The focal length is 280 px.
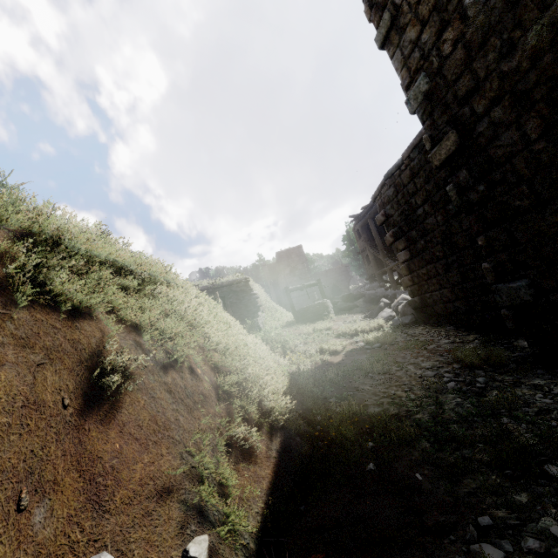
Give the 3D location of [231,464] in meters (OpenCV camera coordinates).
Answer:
(-0.40, 1.56, 2.35)

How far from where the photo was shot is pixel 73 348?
6.19ft

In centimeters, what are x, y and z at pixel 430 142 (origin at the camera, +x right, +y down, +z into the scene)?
(300, -271, 554)

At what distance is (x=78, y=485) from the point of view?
1510 millimetres

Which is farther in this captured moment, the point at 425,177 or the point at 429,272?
the point at 429,272

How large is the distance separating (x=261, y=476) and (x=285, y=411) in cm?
94

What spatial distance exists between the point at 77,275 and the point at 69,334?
557mm

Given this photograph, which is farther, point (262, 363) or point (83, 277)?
point (262, 363)

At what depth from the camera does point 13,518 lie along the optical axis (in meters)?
1.22

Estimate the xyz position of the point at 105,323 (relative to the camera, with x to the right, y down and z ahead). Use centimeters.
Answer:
(-142, 37, 229)

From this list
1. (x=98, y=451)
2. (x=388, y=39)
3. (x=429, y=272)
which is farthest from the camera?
(x=429, y=272)

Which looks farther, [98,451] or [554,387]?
[554,387]

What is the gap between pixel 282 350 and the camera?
8109mm

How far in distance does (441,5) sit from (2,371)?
7.13m

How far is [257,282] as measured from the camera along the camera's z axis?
5903 cm

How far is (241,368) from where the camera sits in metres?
3.60

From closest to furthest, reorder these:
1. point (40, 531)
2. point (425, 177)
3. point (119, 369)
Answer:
point (40, 531), point (119, 369), point (425, 177)

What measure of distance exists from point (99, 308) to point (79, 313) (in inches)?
6.8

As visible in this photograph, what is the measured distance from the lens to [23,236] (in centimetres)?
207

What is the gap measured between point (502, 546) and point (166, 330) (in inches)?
121

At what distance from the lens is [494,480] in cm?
219

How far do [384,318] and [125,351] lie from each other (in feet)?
29.9

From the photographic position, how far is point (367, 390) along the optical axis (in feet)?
16.0
